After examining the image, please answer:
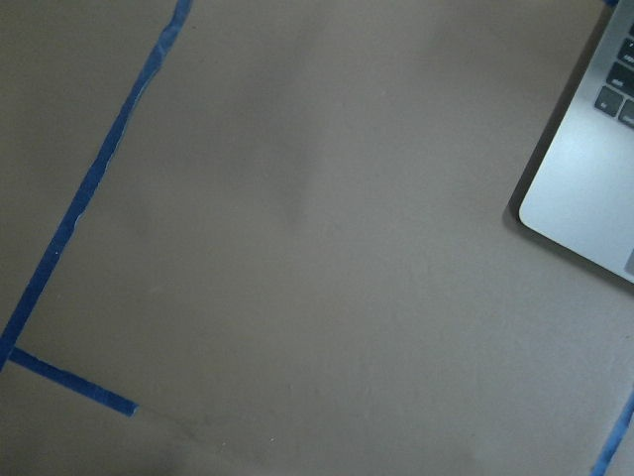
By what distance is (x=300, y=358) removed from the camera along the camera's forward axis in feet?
1.001

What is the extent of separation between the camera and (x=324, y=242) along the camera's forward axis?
30.4 cm

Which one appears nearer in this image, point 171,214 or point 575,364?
point 171,214

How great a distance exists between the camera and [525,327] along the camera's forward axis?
31.5 centimetres

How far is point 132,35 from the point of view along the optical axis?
0.962 ft

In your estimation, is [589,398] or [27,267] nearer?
[27,267]

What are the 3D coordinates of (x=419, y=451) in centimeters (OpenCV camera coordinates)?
(6.9, 14.3, 31.2)

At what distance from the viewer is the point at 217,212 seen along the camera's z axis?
11.78 inches

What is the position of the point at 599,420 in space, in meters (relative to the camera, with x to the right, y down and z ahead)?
(0.197, 0.126, 0.320)

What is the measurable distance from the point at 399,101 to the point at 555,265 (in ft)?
0.506

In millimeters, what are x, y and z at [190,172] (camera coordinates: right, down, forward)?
(-82, -44, 297)

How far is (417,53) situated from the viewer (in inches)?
12.06

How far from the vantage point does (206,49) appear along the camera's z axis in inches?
11.67

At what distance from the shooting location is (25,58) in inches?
11.38

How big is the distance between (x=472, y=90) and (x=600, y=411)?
0.239 m

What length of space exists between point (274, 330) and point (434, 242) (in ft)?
0.399

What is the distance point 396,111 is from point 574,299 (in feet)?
0.583

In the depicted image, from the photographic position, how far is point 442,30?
0.307m

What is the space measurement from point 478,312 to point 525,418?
0.081m

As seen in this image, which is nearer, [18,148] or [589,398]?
[18,148]

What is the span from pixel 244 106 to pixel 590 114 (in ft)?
0.768
